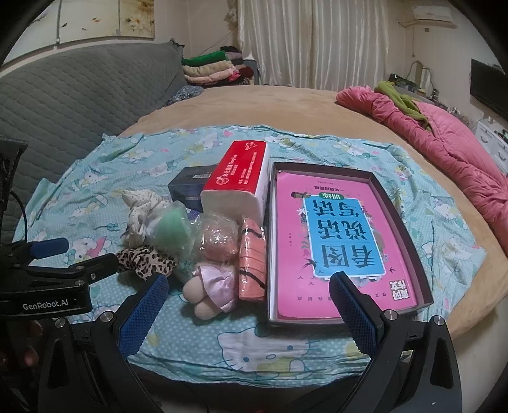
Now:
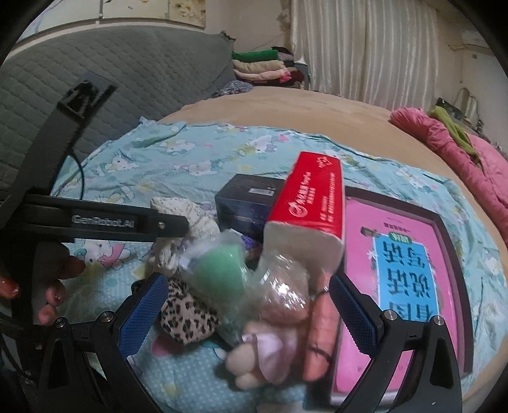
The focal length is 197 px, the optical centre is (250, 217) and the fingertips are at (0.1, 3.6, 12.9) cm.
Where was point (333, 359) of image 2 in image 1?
[267, 286]
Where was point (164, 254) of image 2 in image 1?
[135, 224]
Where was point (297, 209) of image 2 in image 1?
[221, 180]
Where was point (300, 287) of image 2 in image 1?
[229, 231]
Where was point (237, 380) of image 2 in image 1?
[195, 310]
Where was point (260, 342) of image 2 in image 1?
[203, 272]
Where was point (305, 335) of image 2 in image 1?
[237, 264]
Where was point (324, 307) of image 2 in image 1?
[246, 241]
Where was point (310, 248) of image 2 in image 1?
[237, 206]
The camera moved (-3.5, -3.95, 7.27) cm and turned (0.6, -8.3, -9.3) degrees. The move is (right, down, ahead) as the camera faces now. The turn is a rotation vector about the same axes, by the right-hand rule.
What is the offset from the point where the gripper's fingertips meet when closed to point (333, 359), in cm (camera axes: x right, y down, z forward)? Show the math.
Same point in image 1: (267, 286)
Lens distortion: too large to triangulate
Estimated depth ≈ 11.8 cm
Right of the camera ≈ 6.7 cm
Down from the camera ≈ 11.5 cm
From the fingertips = (right, down, depth) - fingertips = (6.7, 11.5, 11.8) - (0.1, 3.6, 12.9) = (6.6, 7.9, -1.1) cm
Would the fingertips close on that exact spot? no
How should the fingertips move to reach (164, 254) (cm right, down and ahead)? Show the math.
Same point in image 1: (135, 224)
Lens distortion: too large to triangulate
Estimated depth ≈ 14.8 cm
Right of the camera ≈ -7.1 cm
Down from the camera ≈ 3.0 cm
From the fingertips = (right, down, depth) - fingertips = (-7.1, 3.0, 14.8) - (0.1, 3.6, 12.9) = (-7.2, -0.6, 1.9) cm
Would the fingertips close on that exact spot? no
